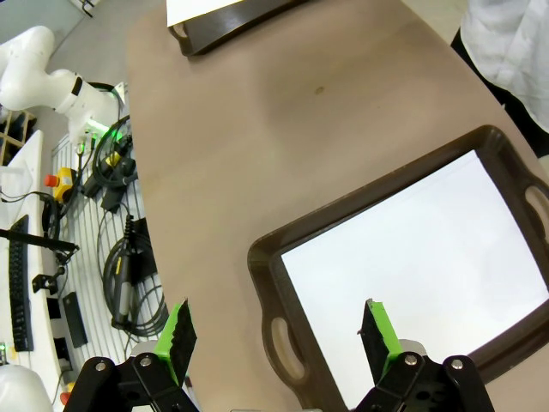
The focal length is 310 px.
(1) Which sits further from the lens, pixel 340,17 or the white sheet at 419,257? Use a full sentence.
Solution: Between the white sheet at 419,257 and pixel 340,17, the more distant from the lens is pixel 340,17.
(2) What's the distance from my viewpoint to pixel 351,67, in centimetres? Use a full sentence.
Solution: The camera is separated from pixel 351,67 by 45 cm.
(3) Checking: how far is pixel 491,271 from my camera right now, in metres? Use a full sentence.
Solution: Along the camera's viewing axis, pixel 491,271 is 0.32 m out.
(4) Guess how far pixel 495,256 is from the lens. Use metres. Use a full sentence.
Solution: The camera is separated from pixel 495,256 by 0.32 m.
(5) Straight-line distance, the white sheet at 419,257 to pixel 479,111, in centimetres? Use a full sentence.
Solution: Between the white sheet at 419,257 and pixel 479,111, the distance is 24 cm.
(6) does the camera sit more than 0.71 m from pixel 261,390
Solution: No
